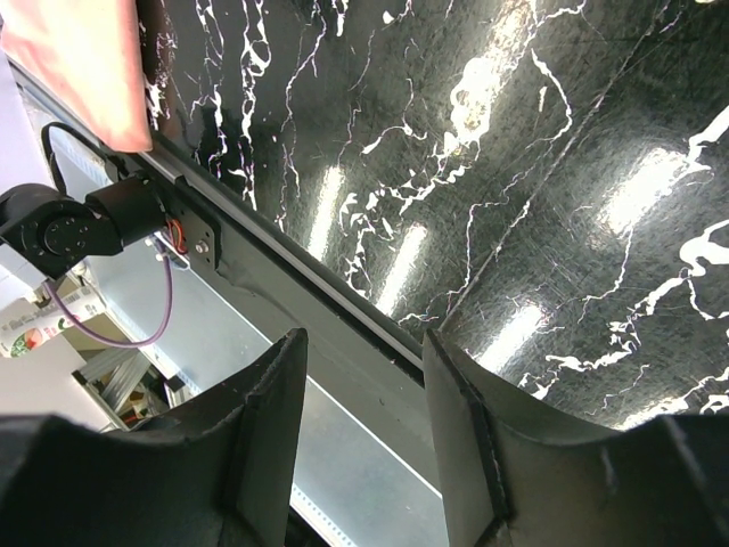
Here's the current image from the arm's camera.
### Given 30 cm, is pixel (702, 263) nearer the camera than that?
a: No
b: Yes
b

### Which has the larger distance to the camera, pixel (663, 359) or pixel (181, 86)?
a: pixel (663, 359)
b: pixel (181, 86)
b

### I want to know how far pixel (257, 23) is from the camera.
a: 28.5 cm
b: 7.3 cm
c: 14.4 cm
a

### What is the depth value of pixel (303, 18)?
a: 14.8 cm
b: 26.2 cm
b

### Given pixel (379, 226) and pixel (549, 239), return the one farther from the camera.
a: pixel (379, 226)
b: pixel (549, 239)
a

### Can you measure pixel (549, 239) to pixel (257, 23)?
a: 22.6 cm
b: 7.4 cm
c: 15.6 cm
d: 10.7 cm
a

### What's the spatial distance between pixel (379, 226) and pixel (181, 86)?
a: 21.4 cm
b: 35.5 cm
a

